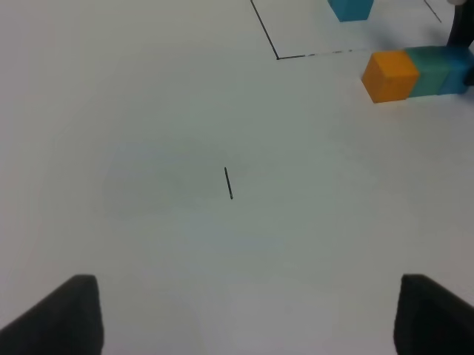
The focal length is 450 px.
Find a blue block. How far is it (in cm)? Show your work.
Position in the image: (460, 58)
Opposite edges: (454, 93), (459, 47)
Apparent span = sqrt((459 - 454)^2 + (93 - 47)^2) = 46 px
Physical span ≈ 5.2 cm
Distance from the camera = focal length * physical span / apparent span = 450 * 5.2 / 46 = 50.9 cm
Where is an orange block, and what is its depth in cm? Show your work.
Position in the image: (390, 77)
Opposite edges: (362, 79), (418, 72)
Apparent span = sqrt((418 - 362)^2 + (79 - 72)^2) = 56 px
Physical span ≈ 6.3 cm
Distance from the camera = focal length * physical span / apparent span = 450 * 6.3 / 56 = 50.6 cm
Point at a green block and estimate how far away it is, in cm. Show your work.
Position in the image: (433, 66)
Opposite edges: (427, 46), (430, 94)
Apparent span = sqrt((430 - 427)^2 + (94 - 46)^2) = 48 px
Physical span ≈ 5.4 cm
Distance from the camera = focal length * physical span / apparent span = 450 * 5.4 / 48 = 50.6 cm
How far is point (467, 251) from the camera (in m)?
0.408
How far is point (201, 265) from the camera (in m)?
0.385
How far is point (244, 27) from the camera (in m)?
0.574
